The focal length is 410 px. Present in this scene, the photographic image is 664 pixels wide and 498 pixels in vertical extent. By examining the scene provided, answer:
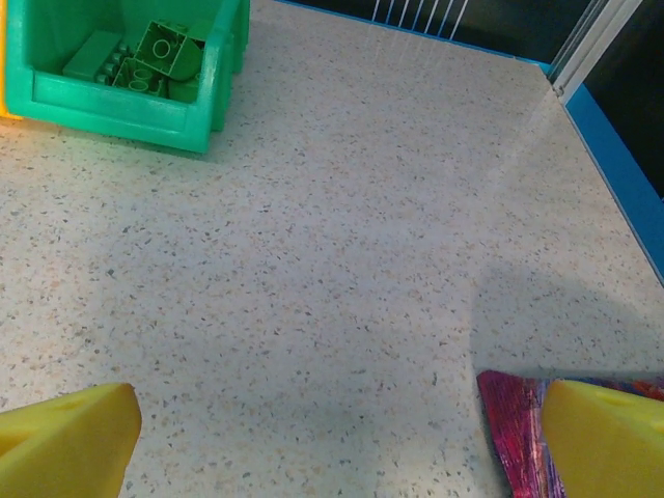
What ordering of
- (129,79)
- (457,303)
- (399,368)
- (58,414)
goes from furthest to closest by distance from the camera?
(129,79), (457,303), (399,368), (58,414)

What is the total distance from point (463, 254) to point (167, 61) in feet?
0.844

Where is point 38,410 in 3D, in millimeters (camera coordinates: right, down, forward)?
(-55, 29, 75)

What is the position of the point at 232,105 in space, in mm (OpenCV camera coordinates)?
(-86, -126, 344)

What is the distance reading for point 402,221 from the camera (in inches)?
11.83

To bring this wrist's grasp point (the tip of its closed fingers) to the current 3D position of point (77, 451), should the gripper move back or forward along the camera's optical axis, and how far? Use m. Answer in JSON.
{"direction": "back", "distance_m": 0.021}

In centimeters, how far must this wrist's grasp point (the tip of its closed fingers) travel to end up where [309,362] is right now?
13.0

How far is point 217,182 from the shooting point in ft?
0.940

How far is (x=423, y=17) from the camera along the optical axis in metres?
0.533

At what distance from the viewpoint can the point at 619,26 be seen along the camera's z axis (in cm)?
49.5

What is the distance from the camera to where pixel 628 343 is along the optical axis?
0.274 m

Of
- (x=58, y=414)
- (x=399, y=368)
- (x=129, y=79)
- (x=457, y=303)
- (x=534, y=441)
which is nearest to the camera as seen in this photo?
(x=58, y=414)

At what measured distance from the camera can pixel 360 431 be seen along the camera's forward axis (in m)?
0.203

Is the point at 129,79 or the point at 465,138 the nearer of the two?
the point at 129,79

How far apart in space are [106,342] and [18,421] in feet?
0.477

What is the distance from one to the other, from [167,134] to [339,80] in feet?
0.686

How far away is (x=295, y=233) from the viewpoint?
0.892 feet

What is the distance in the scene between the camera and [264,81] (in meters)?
0.376

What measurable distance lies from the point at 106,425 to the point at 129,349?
5.37 inches

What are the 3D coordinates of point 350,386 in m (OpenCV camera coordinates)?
(0.009, 0.071, 0.216)

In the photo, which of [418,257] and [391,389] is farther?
[418,257]

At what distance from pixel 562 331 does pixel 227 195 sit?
24.4 cm

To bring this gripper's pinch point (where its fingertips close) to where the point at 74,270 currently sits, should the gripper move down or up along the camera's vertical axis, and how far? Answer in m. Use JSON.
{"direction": "up", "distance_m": 0.025}

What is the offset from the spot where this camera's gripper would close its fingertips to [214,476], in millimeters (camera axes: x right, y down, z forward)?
(-54, 64, 85)

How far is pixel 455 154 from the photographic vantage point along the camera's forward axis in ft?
1.208

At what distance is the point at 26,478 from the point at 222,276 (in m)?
0.182
